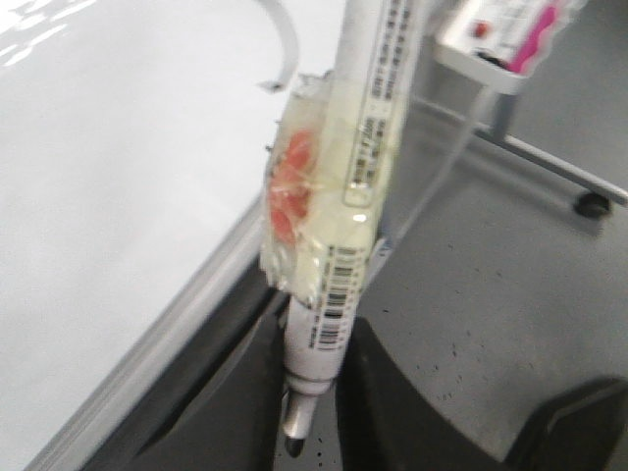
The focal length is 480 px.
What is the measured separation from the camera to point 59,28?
0.185m

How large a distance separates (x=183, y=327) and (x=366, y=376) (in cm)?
16.7

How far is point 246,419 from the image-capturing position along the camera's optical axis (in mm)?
71

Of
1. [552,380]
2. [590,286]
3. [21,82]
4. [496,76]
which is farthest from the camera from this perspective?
[590,286]

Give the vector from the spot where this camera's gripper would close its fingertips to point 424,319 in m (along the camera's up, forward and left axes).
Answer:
(-0.185, 0.906, -0.232)

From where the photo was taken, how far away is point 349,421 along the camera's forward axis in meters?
0.092

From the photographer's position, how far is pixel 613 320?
0.977 meters

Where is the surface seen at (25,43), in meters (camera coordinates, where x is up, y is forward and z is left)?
(0.063, 0.179, 0.106)

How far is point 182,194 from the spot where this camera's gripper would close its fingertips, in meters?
0.132

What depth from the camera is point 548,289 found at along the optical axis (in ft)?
3.342

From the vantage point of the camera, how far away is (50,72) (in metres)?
0.185

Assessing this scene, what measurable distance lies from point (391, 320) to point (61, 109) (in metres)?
0.923

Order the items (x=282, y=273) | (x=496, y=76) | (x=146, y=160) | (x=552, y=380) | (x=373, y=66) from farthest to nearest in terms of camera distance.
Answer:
(x=552, y=380)
(x=496, y=76)
(x=146, y=160)
(x=282, y=273)
(x=373, y=66)

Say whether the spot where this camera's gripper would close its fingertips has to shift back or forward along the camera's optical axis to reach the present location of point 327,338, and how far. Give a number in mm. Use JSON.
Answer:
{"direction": "back", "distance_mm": 22}

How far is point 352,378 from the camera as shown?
3.61 inches

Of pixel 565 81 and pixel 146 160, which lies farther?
pixel 565 81

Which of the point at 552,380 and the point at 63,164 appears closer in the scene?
the point at 63,164

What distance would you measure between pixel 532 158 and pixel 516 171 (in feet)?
0.198

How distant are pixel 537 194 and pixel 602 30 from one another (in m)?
0.521

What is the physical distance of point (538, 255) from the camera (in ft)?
3.461

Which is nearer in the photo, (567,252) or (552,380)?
(552,380)

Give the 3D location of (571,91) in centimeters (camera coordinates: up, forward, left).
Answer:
(30.8, 121.2, -63.7)

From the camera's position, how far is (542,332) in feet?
3.219

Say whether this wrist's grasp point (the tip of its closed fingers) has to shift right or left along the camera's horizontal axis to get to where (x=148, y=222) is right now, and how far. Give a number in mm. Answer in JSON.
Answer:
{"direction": "left", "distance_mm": 74}

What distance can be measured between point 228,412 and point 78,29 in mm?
172

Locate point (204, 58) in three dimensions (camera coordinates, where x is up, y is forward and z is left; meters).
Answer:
(0.071, 0.220, 0.050)

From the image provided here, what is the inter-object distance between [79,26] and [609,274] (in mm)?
1109
